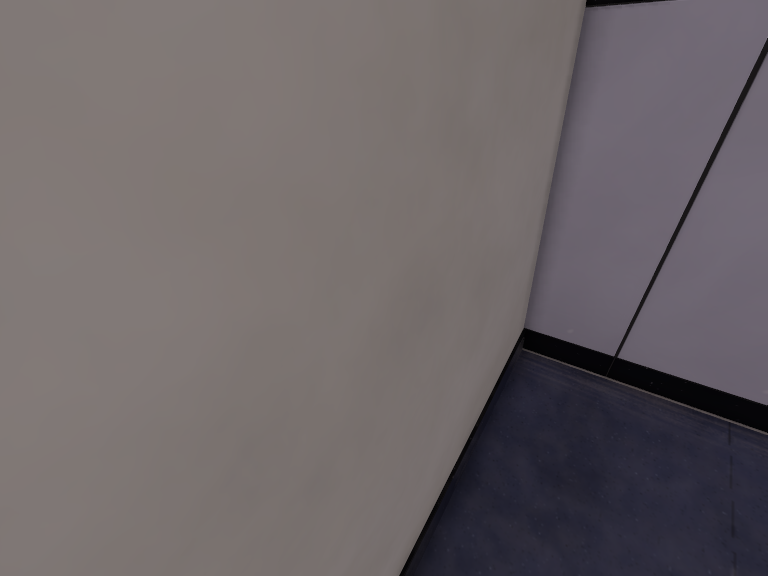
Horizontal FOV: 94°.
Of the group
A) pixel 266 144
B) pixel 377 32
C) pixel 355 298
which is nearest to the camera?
pixel 266 144

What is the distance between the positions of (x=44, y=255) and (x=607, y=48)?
647mm

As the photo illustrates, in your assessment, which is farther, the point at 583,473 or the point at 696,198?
the point at 583,473

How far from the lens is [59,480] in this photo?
0.117 m

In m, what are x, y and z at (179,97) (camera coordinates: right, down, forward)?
(-0.064, -0.060, 0.113)

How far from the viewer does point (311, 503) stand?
26.3 cm

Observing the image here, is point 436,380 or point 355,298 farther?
point 436,380

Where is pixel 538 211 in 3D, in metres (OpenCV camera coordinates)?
(0.270, -0.134, 0.627)

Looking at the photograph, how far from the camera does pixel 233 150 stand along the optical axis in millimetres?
133

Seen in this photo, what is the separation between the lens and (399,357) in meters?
0.316

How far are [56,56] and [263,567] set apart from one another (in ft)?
0.923

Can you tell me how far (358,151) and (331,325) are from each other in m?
0.100

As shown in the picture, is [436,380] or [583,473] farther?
[583,473]

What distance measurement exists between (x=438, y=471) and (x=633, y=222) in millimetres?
533

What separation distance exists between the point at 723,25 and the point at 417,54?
1.557 ft

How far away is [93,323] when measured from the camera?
112 mm

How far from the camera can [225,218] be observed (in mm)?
138

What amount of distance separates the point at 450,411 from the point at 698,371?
1.866 ft

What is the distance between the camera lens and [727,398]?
2.380 ft

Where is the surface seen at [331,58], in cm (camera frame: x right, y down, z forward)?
(-2.3, -10.1, 15.7)

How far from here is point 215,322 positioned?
14.9 centimetres

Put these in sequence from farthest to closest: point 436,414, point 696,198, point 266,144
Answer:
1. point 696,198
2. point 436,414
3. point 266,144

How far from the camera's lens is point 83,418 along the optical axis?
0.386ft
